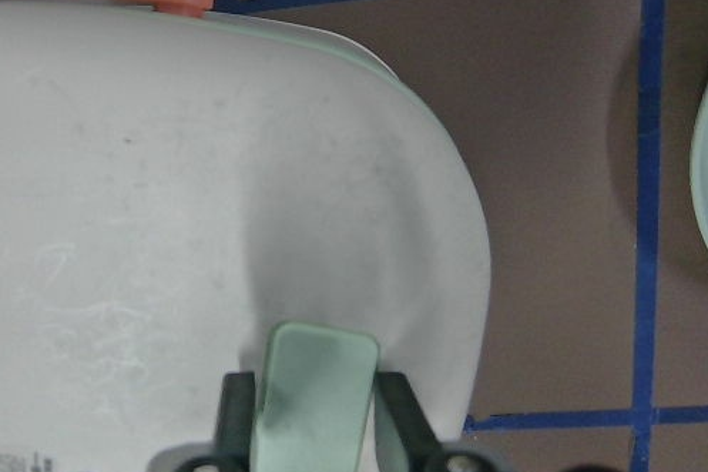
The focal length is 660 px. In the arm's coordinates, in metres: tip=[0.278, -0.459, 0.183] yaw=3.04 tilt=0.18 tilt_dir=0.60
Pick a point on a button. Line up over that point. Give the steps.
Button: pixel (314, 385)
Where the gripper would land: (315, 415)
Offset right in the image: about -0.001 m
Offset up in the image: about 0.008 m
Image right, in the arm's axes = (cos(yaw), sin(yaw)) = (cos(3.04), sin(3.04)) = (-0.995, 0.101)
Image up, in the arm's axes = (-sin(yaw), cos(yaw)) = (-0.101, -0.995)
Move = offset right * image right + offset up * image up = -0.001 * (-0.995, 0.101) + 0.008 * (-0.101, -0.995) = (0.000, -0.008) m
New position = tip + move = (0.278, -0.459) + (0.000, -0.008) = (0.278, -0.467) m
Distance to move = sqrt(0.000^2 + (-0.008)^2) = 0.008 m
Lined up before the move (within 0.02 m)? 0.008 < 0.02, so yes
